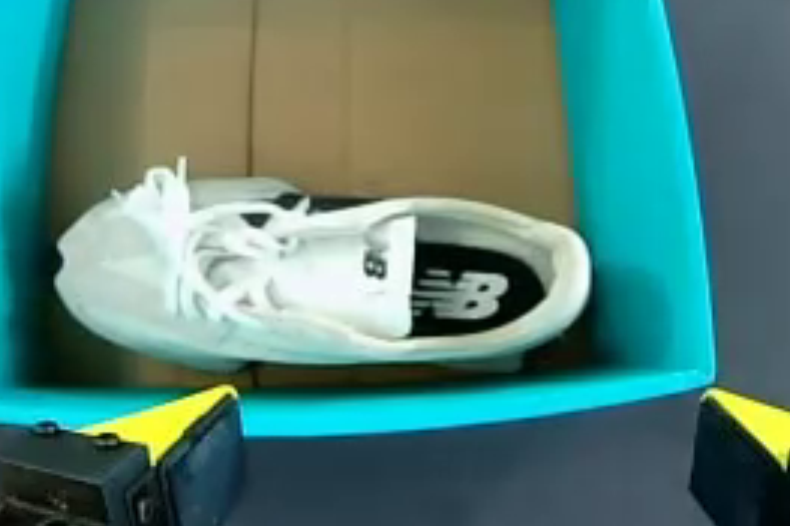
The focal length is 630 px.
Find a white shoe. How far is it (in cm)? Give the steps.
Location: (211, 272)
Opposite edges: (313, 363), (331, 208)
Apparent size = √((331 - 313)² + (363 - 208)²) = 156 px
Real size ≈ 7.2 cm
Distance from the camera = focal length · real size / apparent size = 630 · 7.2 / 156 = 29.1 cm
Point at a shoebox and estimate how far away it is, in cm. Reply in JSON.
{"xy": [373, 10], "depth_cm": 42.0}
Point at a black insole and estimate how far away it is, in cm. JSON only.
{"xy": [473, 290], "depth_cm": 34.1}
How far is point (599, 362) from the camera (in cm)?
37.7
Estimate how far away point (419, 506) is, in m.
0.349
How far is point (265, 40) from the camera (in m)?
0.401
